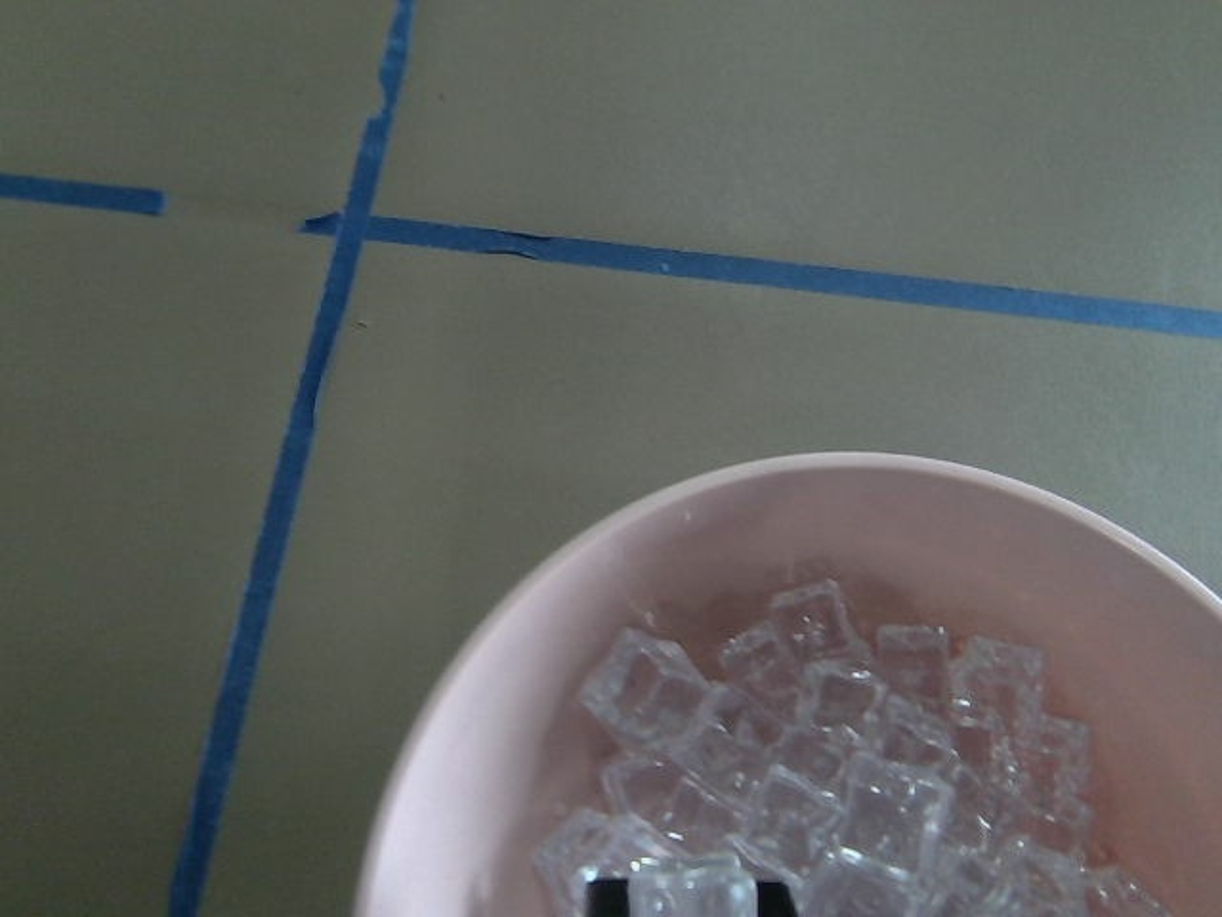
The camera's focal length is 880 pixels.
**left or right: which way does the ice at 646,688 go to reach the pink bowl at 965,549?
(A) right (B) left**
A

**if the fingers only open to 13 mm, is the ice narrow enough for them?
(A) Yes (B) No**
B

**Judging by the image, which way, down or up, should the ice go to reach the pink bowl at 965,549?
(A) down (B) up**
B

